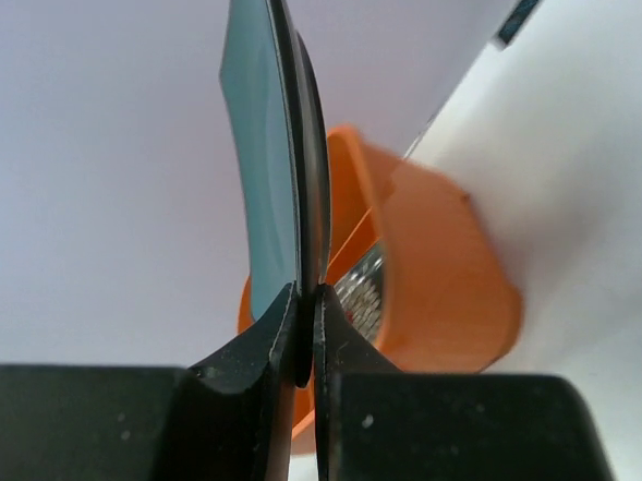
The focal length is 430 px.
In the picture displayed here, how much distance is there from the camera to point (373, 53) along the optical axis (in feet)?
1.788

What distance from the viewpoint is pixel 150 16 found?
47.5 centimetres

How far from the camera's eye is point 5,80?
0.497 metres

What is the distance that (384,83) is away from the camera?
576mm

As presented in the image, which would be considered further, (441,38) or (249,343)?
(441,38)

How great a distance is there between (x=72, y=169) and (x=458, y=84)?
21.50 inches

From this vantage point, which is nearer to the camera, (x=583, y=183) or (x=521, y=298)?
(x=583, y=183)

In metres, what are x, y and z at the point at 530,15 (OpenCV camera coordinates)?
(0.229, -0.246, 0.463)

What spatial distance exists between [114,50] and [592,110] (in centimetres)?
50.3

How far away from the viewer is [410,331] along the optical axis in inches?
12.93

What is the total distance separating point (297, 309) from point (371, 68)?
1.663 feet

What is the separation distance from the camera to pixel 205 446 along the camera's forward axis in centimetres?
3.3

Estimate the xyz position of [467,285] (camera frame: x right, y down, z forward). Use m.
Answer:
(0.129, 0.039, 0.373)

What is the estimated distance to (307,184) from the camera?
127 mm

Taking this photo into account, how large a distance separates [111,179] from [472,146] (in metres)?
0.490

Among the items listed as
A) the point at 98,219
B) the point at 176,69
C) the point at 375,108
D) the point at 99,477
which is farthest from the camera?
the point at 98,219

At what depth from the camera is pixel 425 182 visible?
453 mm
